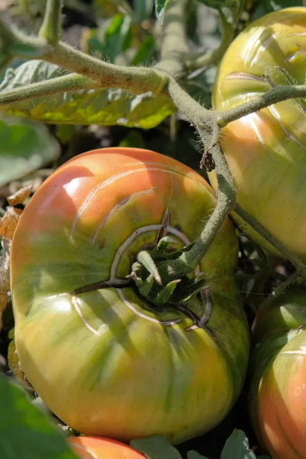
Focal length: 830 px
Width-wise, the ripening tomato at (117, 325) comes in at 80 mm.
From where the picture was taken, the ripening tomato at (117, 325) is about 284 mm away.
